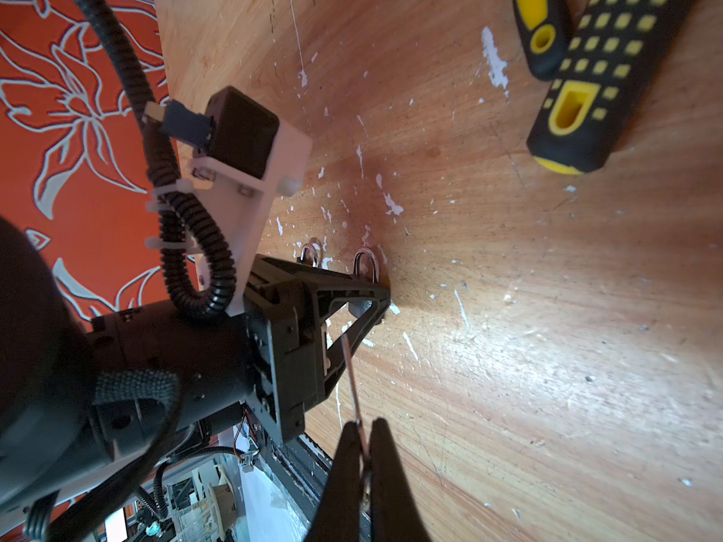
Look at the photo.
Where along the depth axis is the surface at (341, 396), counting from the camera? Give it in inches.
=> 11.4 inches
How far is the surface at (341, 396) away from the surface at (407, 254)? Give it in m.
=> 0.159 meters
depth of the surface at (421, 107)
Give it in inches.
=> 6.7 inches
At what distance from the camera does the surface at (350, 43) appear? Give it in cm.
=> 20.6 centimeters
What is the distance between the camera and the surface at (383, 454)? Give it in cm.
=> 7.8 centimeters
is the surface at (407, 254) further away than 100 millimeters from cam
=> yep
